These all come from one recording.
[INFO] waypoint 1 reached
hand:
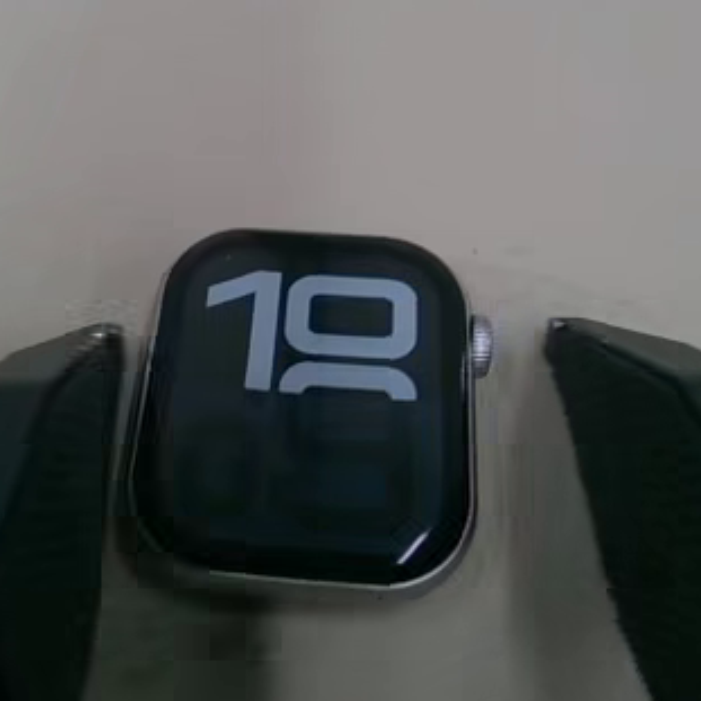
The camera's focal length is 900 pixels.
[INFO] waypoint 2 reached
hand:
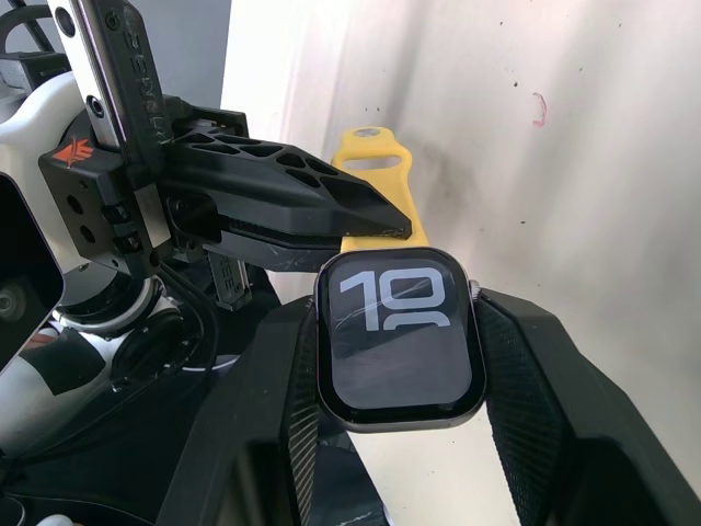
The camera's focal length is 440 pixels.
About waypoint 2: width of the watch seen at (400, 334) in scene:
3.4 centimetres
